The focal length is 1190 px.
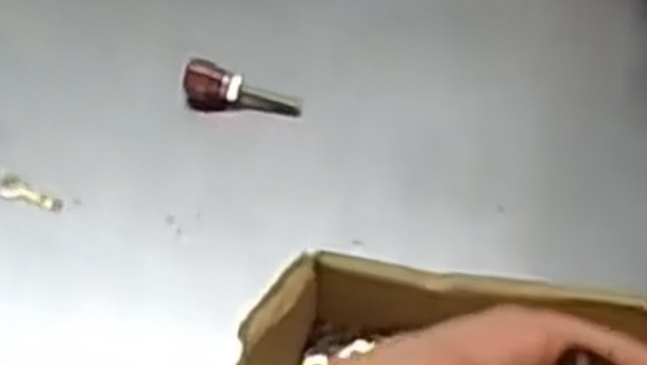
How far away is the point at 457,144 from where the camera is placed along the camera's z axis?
0.415 meters

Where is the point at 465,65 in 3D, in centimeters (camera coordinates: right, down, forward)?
(5.2, -4.3, 44.2)

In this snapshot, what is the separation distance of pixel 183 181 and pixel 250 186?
0.023 m

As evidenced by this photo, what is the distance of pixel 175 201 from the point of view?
15.80 inches

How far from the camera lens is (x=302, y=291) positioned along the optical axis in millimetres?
334

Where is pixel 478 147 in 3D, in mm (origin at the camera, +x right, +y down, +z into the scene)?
(54, -12, 415)

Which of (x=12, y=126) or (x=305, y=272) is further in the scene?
(x=12, y=126)

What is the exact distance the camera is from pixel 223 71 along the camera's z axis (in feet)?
1.399

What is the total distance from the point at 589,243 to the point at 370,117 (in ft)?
0.291

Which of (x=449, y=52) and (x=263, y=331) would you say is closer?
(x=263, y=331)

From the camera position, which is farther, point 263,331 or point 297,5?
point 297,5

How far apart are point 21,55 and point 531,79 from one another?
190 mm

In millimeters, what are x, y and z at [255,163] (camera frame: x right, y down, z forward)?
(-23, -6, 412)

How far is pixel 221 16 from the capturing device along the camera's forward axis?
0.464 metres

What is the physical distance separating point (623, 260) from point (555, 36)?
107 millimetres

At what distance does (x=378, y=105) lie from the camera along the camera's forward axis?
428 millimetres

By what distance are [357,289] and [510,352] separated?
9.4 cm

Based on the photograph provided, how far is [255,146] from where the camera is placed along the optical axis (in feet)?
1.368

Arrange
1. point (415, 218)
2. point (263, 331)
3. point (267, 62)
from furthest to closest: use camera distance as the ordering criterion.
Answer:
1. point (267, 62)
2. point (415, 218)
3. point (263, 331)

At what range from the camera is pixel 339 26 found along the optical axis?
460 mm

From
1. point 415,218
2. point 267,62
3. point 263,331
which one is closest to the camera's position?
point 263,331

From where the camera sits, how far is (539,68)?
1.458 ft

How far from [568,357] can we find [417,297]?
84mm
